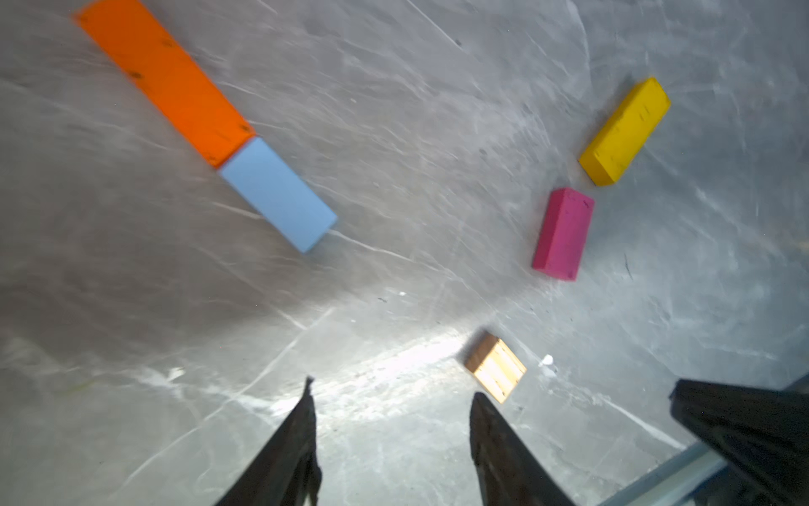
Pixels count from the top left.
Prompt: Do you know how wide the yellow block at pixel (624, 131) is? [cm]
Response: 3.4 centimetres.

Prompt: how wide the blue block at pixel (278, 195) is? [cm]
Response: 2.8 centimetres.

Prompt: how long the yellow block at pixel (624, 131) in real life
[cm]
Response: 9.5 centimetres.

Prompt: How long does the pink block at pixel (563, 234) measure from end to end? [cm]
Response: 6.3 centimetres.

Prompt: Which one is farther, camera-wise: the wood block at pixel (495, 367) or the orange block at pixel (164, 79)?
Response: The wood block.

